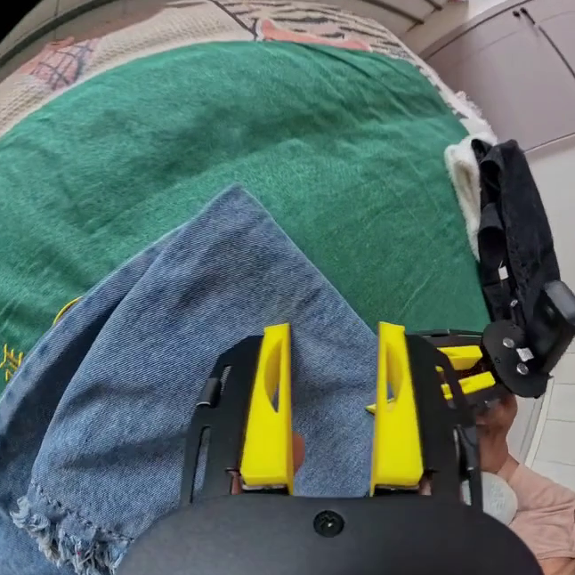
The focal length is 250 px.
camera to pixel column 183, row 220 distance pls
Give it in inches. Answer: ~8.2 inches
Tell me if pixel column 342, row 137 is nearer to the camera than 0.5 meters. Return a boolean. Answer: True
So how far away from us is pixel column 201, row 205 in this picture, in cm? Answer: ~21.8 centimeters
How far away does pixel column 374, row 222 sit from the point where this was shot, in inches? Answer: ~11.9 inches
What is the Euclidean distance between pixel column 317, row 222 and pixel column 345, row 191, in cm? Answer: ~6.7 centimeters
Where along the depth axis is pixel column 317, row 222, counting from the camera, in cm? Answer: ~26.4 centimeters
